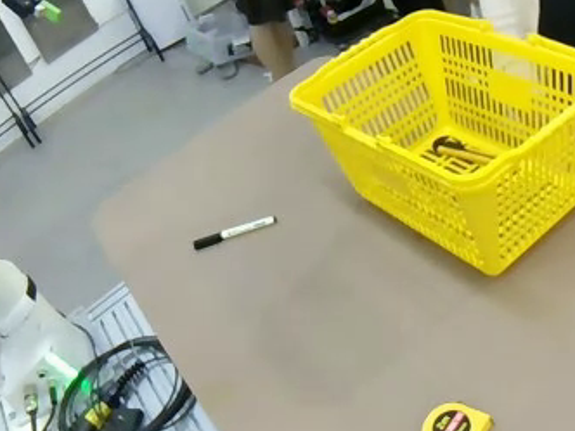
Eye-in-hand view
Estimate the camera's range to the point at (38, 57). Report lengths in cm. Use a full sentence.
From the viewpoint of this photo, the point at (38, 57) is 417.8 centimeters away.
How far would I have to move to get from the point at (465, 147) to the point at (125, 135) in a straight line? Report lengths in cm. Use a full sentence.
The point at (465, 147) and the point at (125, 135) are 297.1 centimeters apart.
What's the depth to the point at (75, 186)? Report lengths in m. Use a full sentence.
The point at (75, 186) is at a depth of 3.372 meters.
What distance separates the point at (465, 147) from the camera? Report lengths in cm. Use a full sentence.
Measured from the camera, the point at (465, 147) is 90.2 centimeters away.
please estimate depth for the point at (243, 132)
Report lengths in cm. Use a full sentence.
From the viewpoint of this photo, the point at (243, 132) is 119.2 centimeters away.
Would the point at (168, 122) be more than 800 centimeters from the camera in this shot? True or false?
false
